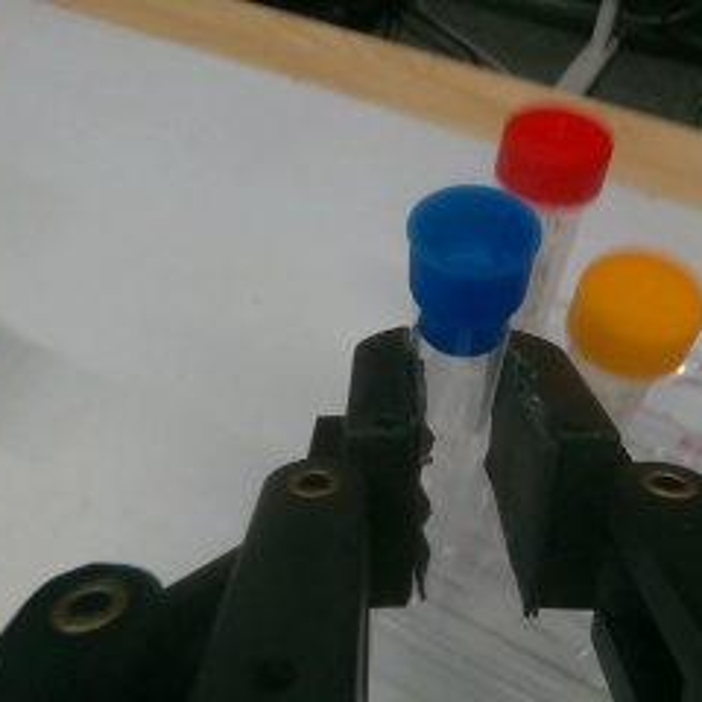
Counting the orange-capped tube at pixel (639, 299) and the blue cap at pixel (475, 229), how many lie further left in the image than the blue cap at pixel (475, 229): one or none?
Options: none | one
none
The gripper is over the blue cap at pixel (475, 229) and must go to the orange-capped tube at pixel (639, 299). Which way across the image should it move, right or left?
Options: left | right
right
